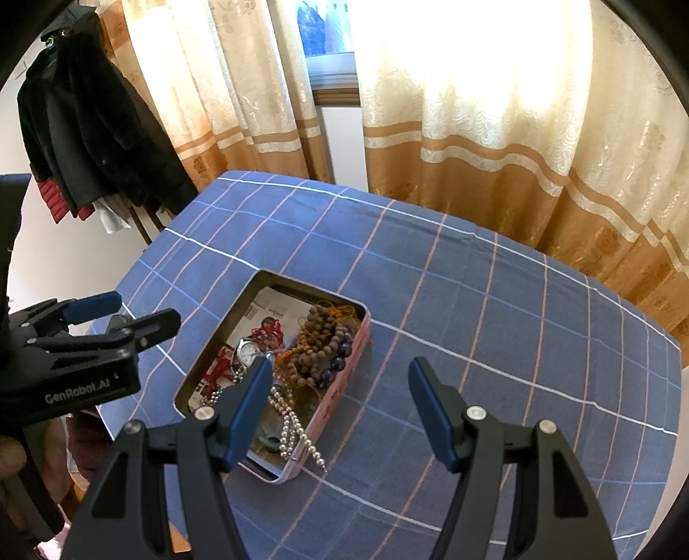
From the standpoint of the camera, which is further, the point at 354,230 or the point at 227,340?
the point at 354,230

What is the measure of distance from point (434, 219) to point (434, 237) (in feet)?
0.129

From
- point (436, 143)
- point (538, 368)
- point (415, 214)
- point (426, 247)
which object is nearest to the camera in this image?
point (538, 368)

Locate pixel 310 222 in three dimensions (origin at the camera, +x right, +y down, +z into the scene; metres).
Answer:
(-0.042, -0.114, 0.408)

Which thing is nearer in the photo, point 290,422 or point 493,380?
point 290,422

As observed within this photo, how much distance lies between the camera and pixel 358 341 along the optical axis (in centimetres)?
25.7

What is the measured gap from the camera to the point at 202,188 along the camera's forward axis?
1.013 m

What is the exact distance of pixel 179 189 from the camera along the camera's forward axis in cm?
94.9

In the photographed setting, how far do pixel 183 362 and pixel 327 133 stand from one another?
2.659 ft

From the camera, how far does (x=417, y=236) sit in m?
0.359

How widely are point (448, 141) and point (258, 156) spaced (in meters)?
0.597

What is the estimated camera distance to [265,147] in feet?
2.374

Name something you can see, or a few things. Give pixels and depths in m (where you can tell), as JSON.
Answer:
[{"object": "open rectangular tin", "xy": [344, 381], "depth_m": 0.262}, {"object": "wristwatch", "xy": [247, 351], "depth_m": 0.285}, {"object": "white pearl strand", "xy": [297, 426]}, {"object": "brown wooden bead strand", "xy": [321, 336]}]

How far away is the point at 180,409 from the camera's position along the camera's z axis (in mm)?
234

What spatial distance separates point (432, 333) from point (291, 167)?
2.283 feet

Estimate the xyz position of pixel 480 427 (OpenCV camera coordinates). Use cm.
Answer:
(4.5, 4.2, 6.6)

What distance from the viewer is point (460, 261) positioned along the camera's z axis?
1.076 ft

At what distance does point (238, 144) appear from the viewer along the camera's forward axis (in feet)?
2.787
